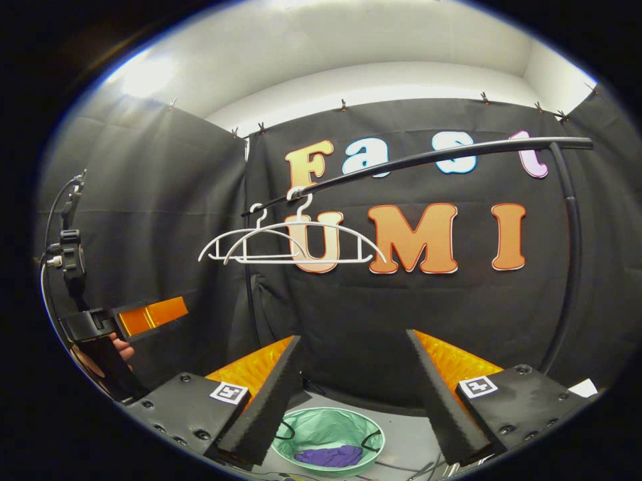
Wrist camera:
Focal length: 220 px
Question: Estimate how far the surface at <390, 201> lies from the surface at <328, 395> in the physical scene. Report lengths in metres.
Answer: ~1.289 m

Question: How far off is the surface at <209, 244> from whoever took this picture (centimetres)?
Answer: ~60.8 cm

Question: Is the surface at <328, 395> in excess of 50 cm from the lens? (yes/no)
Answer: yes

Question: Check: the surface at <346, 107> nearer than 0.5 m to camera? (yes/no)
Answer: no

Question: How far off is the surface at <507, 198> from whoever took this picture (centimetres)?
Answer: ~61.4 cm

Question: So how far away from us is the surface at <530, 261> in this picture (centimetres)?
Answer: ~54.3 cm

